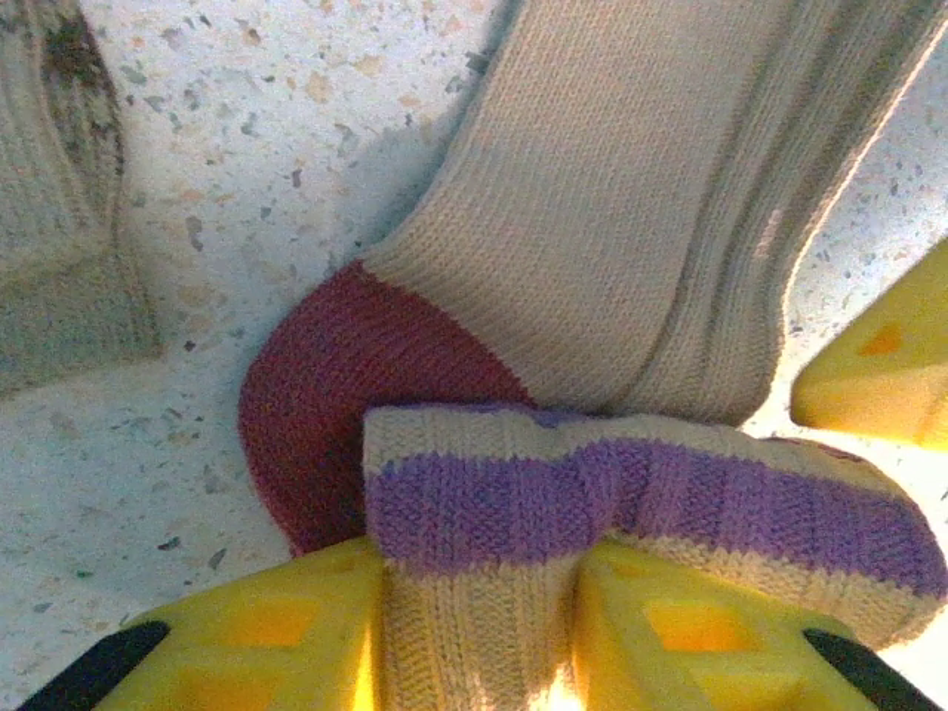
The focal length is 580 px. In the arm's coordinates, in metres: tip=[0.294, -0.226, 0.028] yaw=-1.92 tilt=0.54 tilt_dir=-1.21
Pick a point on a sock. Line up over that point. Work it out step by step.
Sock: pixel (637, 222)
Spot straight below the gripper: (481, 566)
Gap right in the picture ~ 0.038 m
Gap up in the picture ~ 0.056 m
Picture right, in the arm's axes = (cos(yaw), sin(yaw)) = (cos(-1.92), sin(-1.92)) = (-0.342, -0.940)
Picture up, in the arm's axes = (-sin(yaw), cos(yaw)) = (0.940, -0.342)
Move = gap right * picture right + gap up * picture up = 0.038 * (-0.342, -0.940) + 0.056 * (0.940, -0.342) = (0.040, -0.055) m
Goal = tip + move = (0.294, -0.226) + (0.040, -0.055) = (0.334, -0.281) m
Distance to move = sqrt(0.040**2 + (-0.055)**2) = 0.068 m
Lined up to begin with (within 0.02 m)? 0.068 >= 0.02, so no
